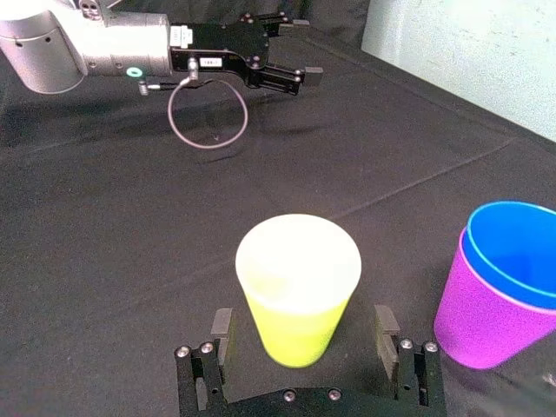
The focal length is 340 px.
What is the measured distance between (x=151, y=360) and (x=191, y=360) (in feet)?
0.28

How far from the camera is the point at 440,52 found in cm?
81.6

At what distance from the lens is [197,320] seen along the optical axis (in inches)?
9.42

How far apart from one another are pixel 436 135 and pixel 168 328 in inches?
14.71

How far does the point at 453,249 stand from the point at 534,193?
0.13 meters

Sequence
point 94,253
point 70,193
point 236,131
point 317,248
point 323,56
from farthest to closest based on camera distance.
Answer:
1. point 323,56
2. point 236,131
3. point 70,193
4. point 94,253
5. point 317,248

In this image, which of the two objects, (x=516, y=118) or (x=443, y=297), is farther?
(x=516, y=118)

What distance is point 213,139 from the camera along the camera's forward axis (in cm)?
41.4

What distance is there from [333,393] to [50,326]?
213 millimetres

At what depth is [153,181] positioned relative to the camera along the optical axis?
13.99 inches

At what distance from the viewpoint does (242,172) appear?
0.37 m

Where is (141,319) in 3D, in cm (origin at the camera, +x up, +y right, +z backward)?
(-7.4, -9.9, -24.0)

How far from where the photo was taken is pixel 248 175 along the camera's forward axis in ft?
1.19

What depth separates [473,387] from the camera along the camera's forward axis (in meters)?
0.20

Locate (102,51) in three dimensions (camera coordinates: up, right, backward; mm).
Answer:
(148, -163, -309)

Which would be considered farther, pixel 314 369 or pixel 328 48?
pixel 328 48

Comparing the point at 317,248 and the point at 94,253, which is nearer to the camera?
the point at 317,248

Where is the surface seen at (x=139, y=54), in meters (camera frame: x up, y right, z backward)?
(0.149, -0.132, -0.316)

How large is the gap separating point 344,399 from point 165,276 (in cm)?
18.7

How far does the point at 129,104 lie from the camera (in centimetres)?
48.4

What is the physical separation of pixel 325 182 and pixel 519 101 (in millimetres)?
581

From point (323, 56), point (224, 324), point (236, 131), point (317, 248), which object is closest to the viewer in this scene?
point (224, 324)

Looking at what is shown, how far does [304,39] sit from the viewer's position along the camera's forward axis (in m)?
0.70
